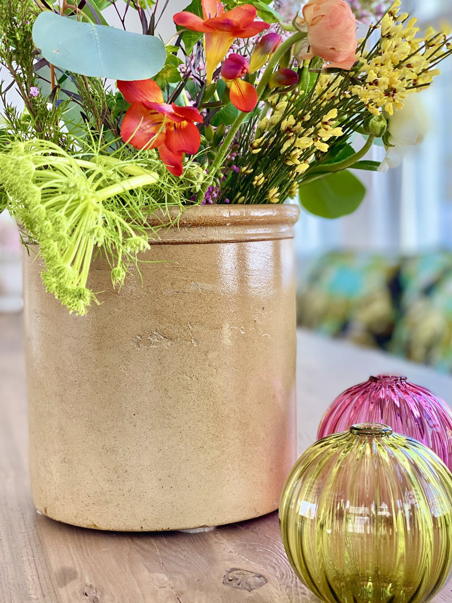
The tan ceramic crock — depth? Answer: 24.4 inches
For the log: distance between the thin green stem located at <243, 115> and the round blue-green leaf located at <97, 48>? Answer: 3.6 inches
What depth would a depth sensor at the camera report for the thin green stem located at <243, 115>? Answer: 22.5 inches
